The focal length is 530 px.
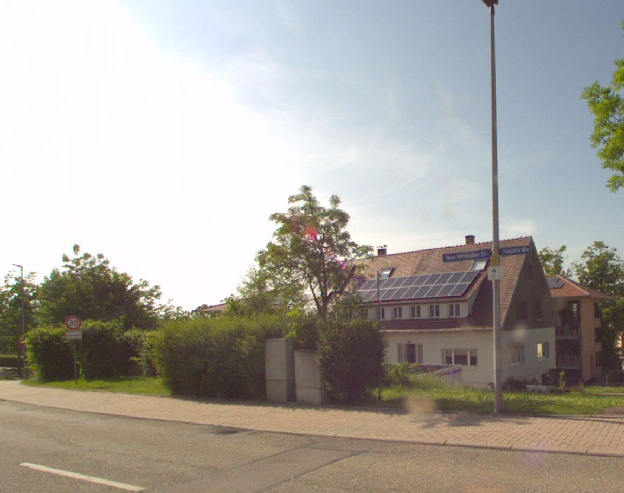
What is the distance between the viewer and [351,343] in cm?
1148

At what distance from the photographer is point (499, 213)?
9383 millimetres

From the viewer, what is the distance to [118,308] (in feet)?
133

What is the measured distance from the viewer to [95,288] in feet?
126

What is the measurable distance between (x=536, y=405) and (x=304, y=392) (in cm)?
539

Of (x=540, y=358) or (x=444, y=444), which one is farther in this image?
(x=540, y=358)

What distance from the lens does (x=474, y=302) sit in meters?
34.3

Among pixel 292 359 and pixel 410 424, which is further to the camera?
pixel 292 359

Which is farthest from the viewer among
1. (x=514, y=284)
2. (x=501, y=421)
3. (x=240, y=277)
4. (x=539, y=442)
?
(x=514, y=284)

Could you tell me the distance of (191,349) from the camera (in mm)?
15064

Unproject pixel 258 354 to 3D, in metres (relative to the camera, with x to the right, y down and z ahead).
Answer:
(-1.28, 2.67, 13.34)

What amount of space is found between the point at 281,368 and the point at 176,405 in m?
3.06

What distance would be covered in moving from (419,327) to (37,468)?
30817 mm

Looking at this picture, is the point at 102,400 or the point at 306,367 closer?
the point at 306,367

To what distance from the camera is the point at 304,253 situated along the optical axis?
12955 mm

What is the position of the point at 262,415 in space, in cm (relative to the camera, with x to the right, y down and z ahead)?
(-99, 341, 1075)

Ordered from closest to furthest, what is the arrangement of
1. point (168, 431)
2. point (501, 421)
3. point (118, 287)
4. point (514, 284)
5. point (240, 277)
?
point (501, 421) < point (168, 431) < point (240, 277) < point (514, 284) < point (118, 287)

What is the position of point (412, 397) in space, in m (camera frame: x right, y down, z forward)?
(2.36, 3.46, 11.85)

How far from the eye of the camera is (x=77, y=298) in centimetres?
3687

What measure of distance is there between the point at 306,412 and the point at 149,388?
417 inches

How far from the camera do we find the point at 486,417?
8.49m

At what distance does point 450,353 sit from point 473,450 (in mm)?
29394

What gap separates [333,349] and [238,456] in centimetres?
466
